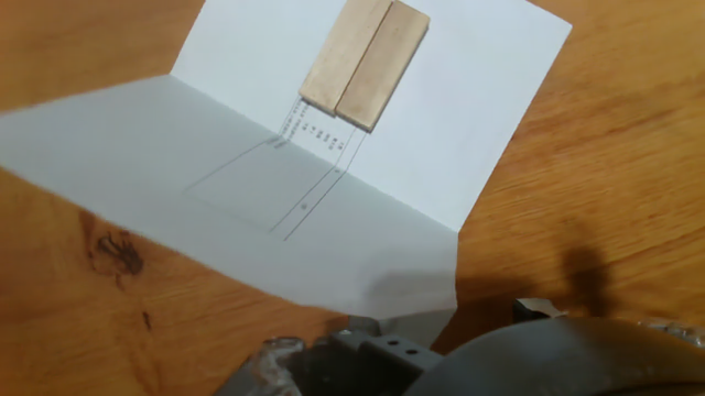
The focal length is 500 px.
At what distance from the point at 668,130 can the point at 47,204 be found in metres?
0.396

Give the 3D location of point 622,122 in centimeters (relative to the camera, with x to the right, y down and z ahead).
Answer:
(16.1, -4.8, 30.7)

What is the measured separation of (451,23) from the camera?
312 mm

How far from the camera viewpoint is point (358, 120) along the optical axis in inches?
11.94

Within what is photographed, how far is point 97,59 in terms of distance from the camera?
1.068ft

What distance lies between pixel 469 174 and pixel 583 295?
0.102 meters

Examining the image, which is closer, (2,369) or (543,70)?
(543,70)

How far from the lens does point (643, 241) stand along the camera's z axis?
307 millimetres

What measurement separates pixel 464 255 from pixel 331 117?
12.2 cm

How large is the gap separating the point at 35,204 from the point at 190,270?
111 millimetres

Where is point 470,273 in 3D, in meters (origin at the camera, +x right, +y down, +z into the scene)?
(0.070, 0.045, 0.314)

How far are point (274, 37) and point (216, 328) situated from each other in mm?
191

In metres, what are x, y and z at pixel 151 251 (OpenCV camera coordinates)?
(-0.135, 0.033, 0.325)

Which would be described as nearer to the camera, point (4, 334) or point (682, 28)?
point (682, 28)

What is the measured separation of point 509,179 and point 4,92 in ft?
1.092

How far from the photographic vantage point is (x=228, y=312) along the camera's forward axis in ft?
1.063

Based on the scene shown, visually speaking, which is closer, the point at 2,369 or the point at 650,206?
the point at 650,206

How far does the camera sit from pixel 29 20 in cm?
32.7

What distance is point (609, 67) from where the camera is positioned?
1.009 feet

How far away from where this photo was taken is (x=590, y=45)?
1.011 ft

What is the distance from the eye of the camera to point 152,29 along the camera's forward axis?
0.323 metres
